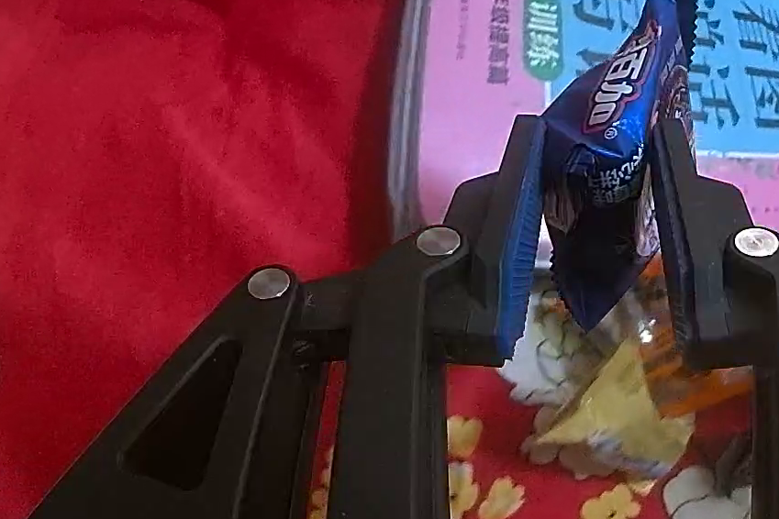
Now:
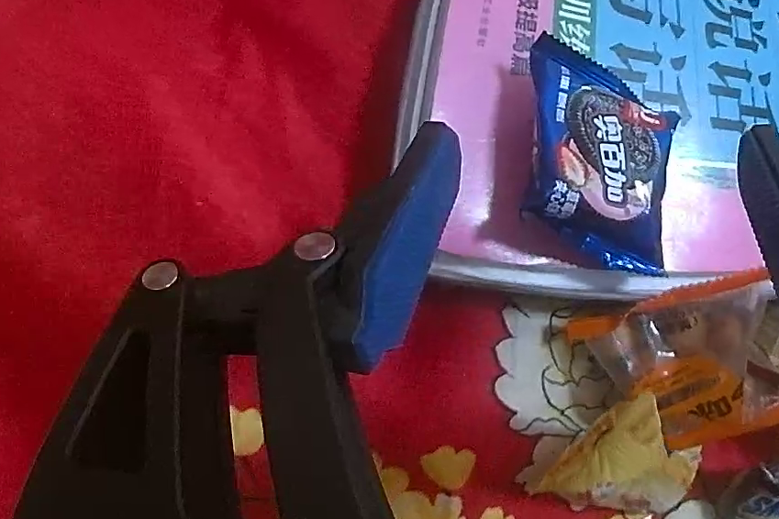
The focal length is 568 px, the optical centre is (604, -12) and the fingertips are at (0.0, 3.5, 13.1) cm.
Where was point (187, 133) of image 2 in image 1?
[203, 156]
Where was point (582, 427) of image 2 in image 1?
[574, 397]
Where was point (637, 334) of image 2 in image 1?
[619, 307]
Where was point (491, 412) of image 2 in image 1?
[493, 384]
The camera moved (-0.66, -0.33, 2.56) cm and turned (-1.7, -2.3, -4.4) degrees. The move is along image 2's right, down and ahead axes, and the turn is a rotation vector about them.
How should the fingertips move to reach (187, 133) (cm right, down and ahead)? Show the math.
Same point in image 1: (203, 156)
Lens distortion: too large to triangulate
Estimated depth: about 14.8 cm
Right of the camera: about -14.0 cm
Down from the camera: about 4.9 cm
Offset = (right, down, depth) - fingertips = (-14.0, 4.9, 14.8) - (0.0, 3.5, 13.1) = (-14.0, 1.4, 1.7) cm
Would the fingertips close on that exact spot? no
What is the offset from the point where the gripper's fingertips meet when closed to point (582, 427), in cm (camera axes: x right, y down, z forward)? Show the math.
Same point in image 1: (574, 397)
Lens distortion: too large to triangulate
Estimated depth: about 15.8 cm
Right of the camera: about -0.8 cm
Down from the camera: about 15.7 cm
Offset = (right, down, depth) - fingertips = (-0.8, 15.7, 15.8) - (0.0, 3.5, 13.1) = (-0.8, 12.2, 2.7) cm
Would the fingertips close on that exact spot? no
